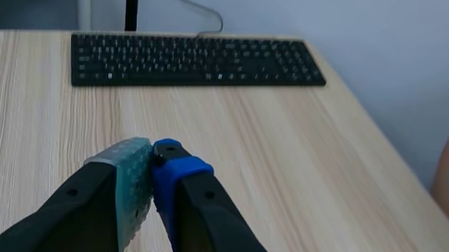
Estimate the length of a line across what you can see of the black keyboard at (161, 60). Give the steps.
Real span ≈ 40.7 cm
Opposite edges: (71, 60), (314, 60)
Span in pixels = 314 − 71 = 243 px
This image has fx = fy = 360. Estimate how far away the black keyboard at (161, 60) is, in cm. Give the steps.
Distance = focal length × real span ÷ span in pixels = 360 × 40.7 ÷ 243 = 60.3 cm
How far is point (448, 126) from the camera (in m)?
0.677
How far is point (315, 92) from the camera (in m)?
0.596
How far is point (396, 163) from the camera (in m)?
0.511
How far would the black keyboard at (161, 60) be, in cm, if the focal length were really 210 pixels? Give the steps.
Distance = focal length × real span ÷ span in pixels = 210 × 40.7 ÷ 243 = 35.2 cm
